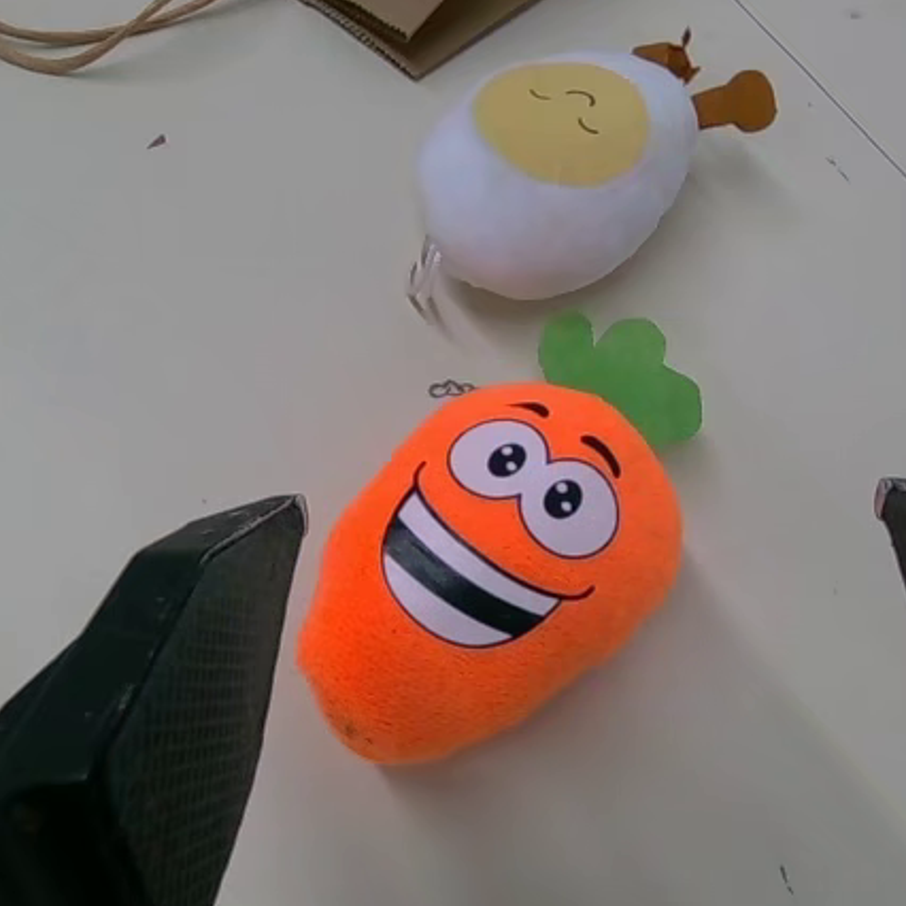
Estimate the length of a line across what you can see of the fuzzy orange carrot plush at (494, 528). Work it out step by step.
Actual span ≈ 5.9 cm
Edge pixels: (417, 429), (597, 661)
Span in the image = √((597 - 417)² + (661 - 429)²) = 294 px
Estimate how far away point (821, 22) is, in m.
0.319
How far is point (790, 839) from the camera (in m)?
0.186
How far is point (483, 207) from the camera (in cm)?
20.6
